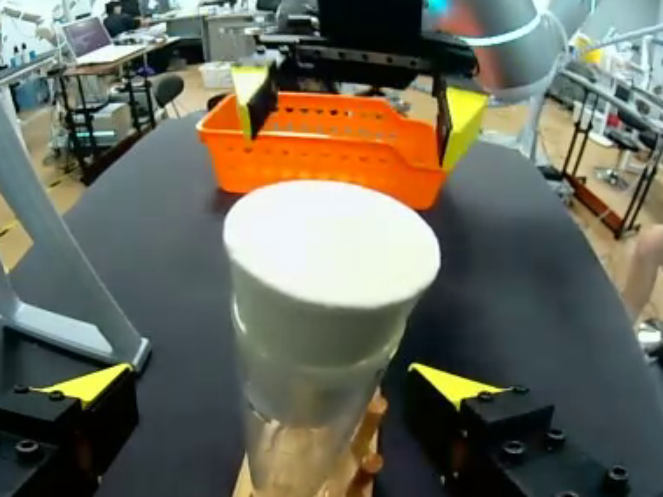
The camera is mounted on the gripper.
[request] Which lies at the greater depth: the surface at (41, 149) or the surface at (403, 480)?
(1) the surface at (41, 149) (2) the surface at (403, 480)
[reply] 1
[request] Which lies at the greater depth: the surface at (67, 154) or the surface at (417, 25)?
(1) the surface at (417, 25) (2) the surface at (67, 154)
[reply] 2
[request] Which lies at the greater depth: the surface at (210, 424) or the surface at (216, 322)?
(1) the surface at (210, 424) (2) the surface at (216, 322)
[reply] 2
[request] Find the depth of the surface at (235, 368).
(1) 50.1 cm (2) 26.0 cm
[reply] 2
